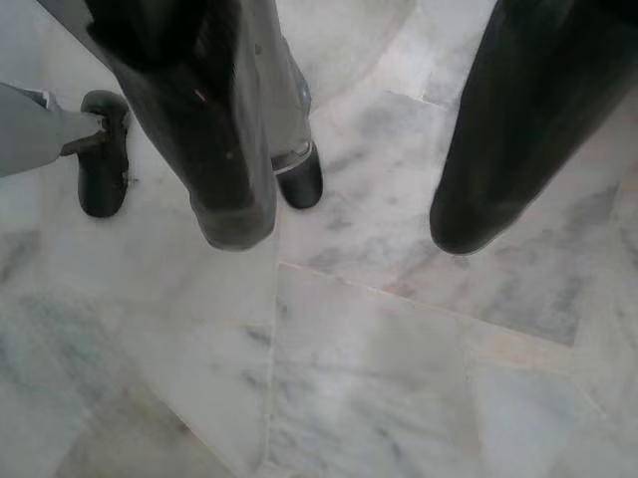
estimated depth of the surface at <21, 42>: 59.8 cm
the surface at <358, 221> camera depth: 61.9 cm
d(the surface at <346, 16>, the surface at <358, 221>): 32.4 cm
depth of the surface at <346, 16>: 61.1 cm
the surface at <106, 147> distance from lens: 57.7 cm
